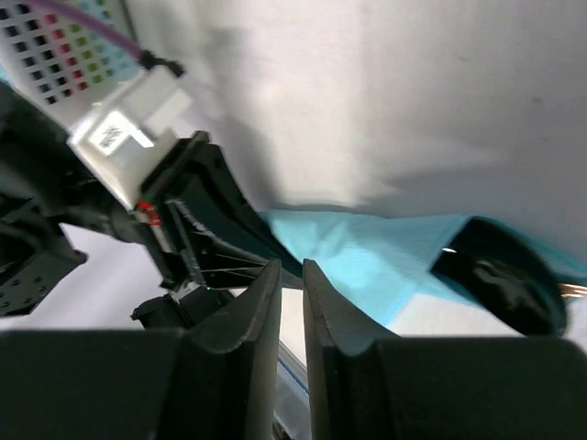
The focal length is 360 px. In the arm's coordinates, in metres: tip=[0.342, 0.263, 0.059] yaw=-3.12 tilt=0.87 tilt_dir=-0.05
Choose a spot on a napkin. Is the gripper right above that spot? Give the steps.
Napkin: at (367, 261)
Where the gripper would land: (379, 206)
Error right in the picture: about 0.011 m, ignoring height (the point only appears left of the landing spot because of the viewpoint)
Error up in the picture: about -0.020 m
Picture right, in the arm's axes = (cos(yaw), sin(yaw)) = (cos(-3.12), sin(-3.12)) = (-1.000, -0.022)
Picture up, in the arm's axes = (-sin(yaw), cos(yaw)) = (0.022, -1.000)
Move = error right * picture right + error up * picture up = 0.011 * (-1.000, -0.022) + (-0.020) * (0.022, -1.000) = (-0.011, 0.020) m
Target = tip + move = (0.342, 0.263) + (-0.011, 0.020) = (0.331, 0.283) m
Distance to move = sqrt((-0.011)^2 + 0.020^2) = 0.023 m
Lined up (within 0.02 m)? 0.023 >= 0.02, so no
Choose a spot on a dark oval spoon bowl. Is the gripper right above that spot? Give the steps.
Dark oval spoon bowl: at (500, 287)
Where the gripper would land: (379, 206)
Error right in the picture: about 0.062 m
Error up in the picture: about 0.015 m, ignoring height (the point only appears below the landing spot because of the viewpoint)
Picture right, in the arm's axes = (cos(yaw), sin(yaw)) = (cos(-3.12), sin(-3.12)) = (-1.000, -0.022)
Picture up, in the arm's axes = (-sin(yaw), cos(yaw)) = (0.022, -1.000)
Move = error right * picture right + error up * picture up = 0.062 * (-1.000, -0.022) + 0.015 * (0.022, -1.000) = (-0.062, -0.016) m
Target = tip + move = (0.342, 0.263) + (-0.062, -0.016) = (0.280, 0.247) m
Distance to move = sqrt((-0.062)^2 + (-0.016)^2) = 0.064 m
Lined up (within 0.02 m)? 0.064 >= 0.02, so no
